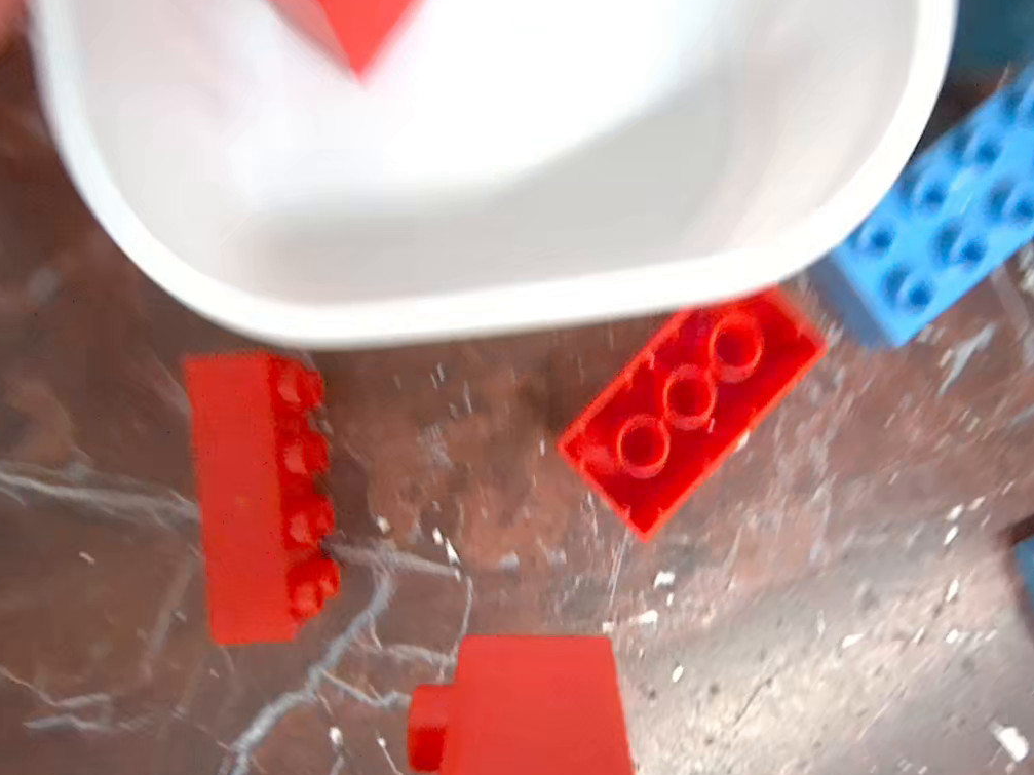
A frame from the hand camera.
**Question:** How far into the scene is the white rounded plastic tub at (641,109), counting from the camera, in centimetres? Number only.
**Answer:** 18.4

**Question:** Estimate the red lego at (730,356)'s real width, not how big it looks in the image. (Unit: centimetres) Number only.
**Answer:** 3.3

**Question:** what length is the red lego at (730,356)
(Unit: centimetres) Number only.
**Answer:** 6.4

**Question:** Work out how far the red lego at (730,356) is from the camera's viewpoint. (Unit: centimetres) Number only.
**Answer:** 17.5

**Question:** Work out how far the red lego at (730,356) is from the white rounded plastic tub at (641,109). (Unit: centimetres) Number only.
**Answer:** 6.7

